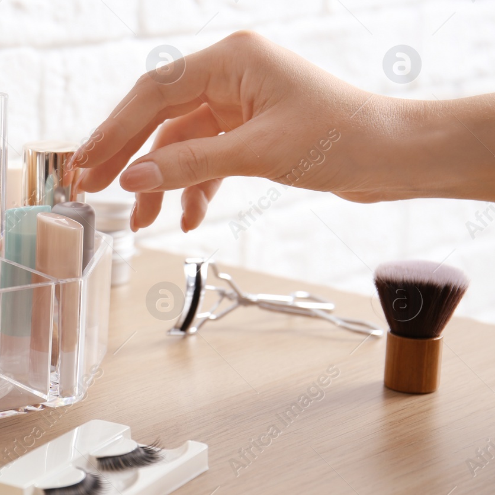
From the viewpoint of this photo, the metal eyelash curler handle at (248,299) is 80 centimeters away.
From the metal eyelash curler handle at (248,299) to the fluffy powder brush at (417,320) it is 14 centimeters.
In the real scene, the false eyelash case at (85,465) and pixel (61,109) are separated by 40 centimeters, point to point.
